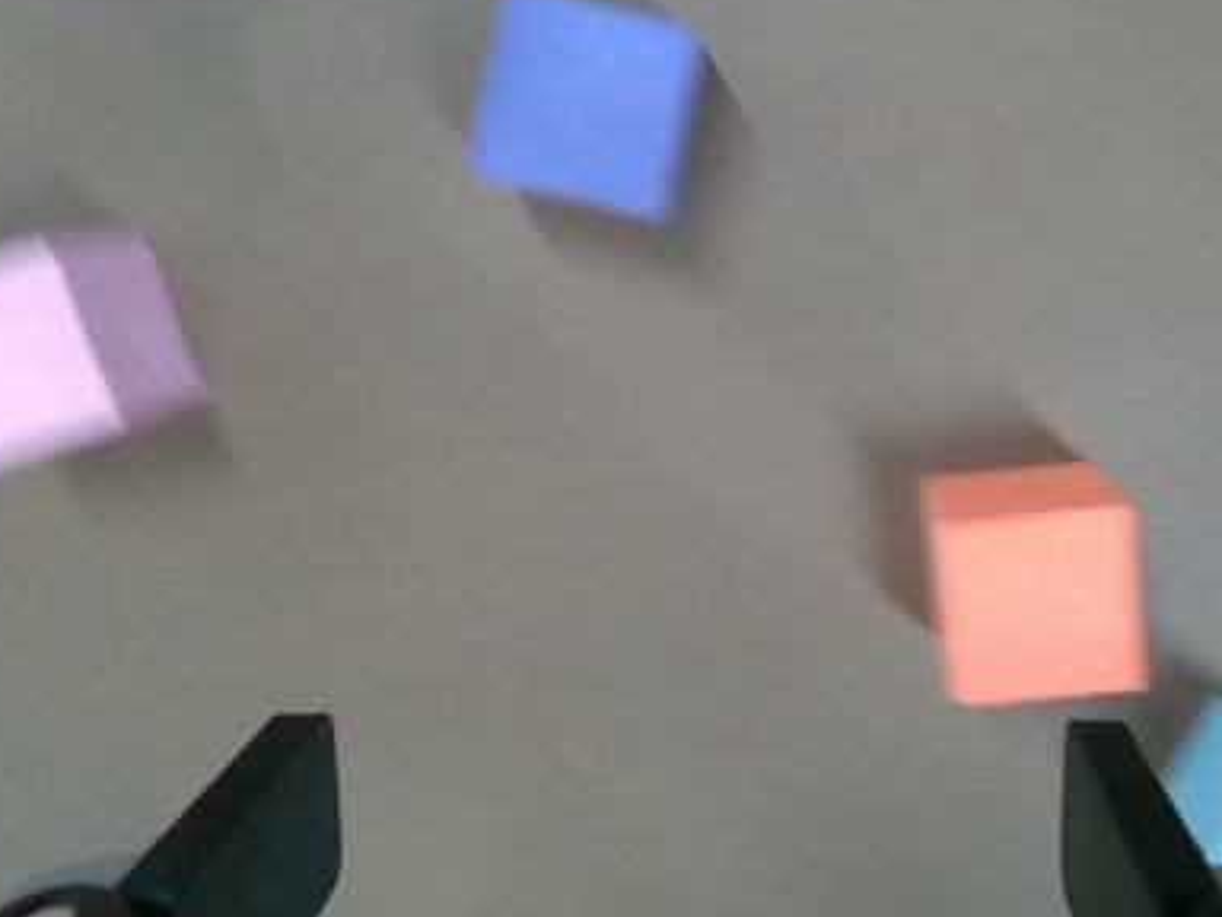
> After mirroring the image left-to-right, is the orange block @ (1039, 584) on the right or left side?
left
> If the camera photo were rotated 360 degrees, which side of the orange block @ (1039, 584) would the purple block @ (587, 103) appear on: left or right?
left
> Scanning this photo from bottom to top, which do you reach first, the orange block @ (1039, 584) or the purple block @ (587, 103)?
the orange block
